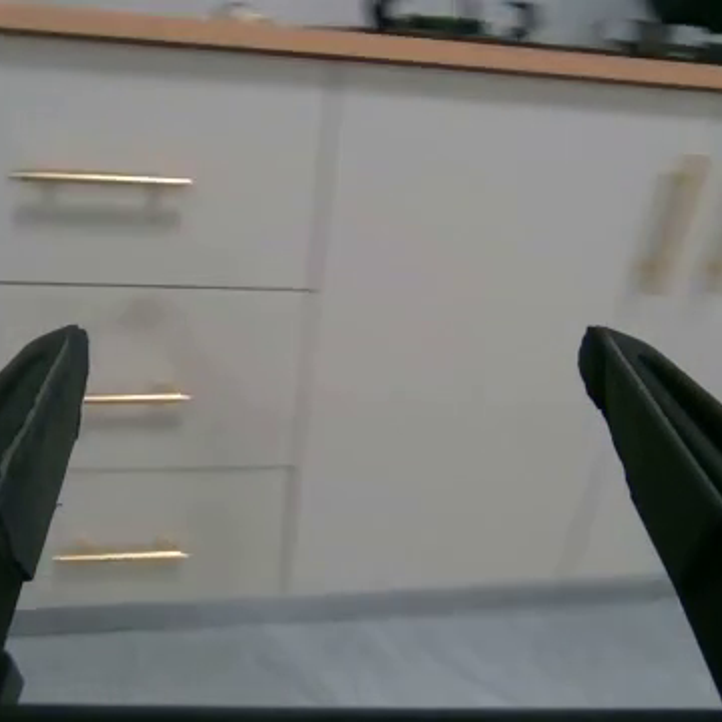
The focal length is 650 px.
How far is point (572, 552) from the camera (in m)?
1.019
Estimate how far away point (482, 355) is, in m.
0.795
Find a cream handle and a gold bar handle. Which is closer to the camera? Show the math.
Cream handle: at (686, 179), depth: about 71.2 cm
Gold bar handle: at (37, 173), depth: about 58.9 cm
Compare the depths: 58.9 < 71.2
Closer: gold bar handle
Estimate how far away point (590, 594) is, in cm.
104.1
